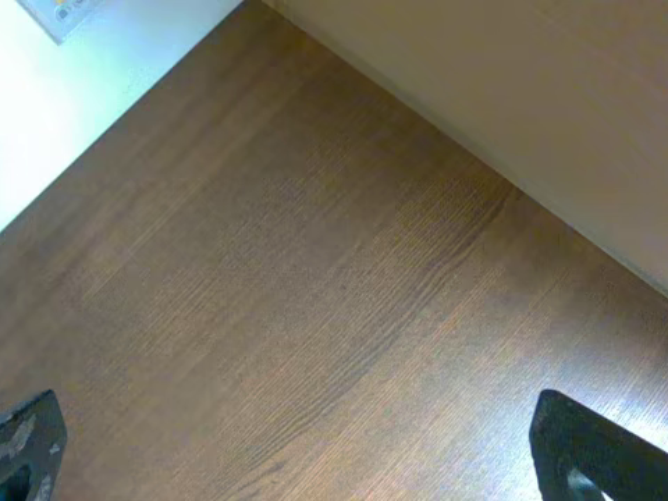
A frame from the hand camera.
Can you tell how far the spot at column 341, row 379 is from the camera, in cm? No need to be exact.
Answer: 45 cm
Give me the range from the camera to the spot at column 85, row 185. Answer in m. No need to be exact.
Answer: 0.52 m
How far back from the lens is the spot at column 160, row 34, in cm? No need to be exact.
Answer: 51 cm
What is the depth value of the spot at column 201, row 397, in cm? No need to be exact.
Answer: 45 cm
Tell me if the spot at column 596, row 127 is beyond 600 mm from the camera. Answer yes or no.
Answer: no
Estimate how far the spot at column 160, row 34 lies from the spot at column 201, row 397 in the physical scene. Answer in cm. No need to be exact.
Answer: 41 cm
